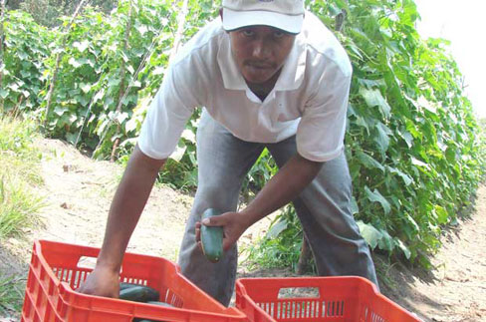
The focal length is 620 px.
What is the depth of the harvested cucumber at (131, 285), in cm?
198.1
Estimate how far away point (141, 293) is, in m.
1.954
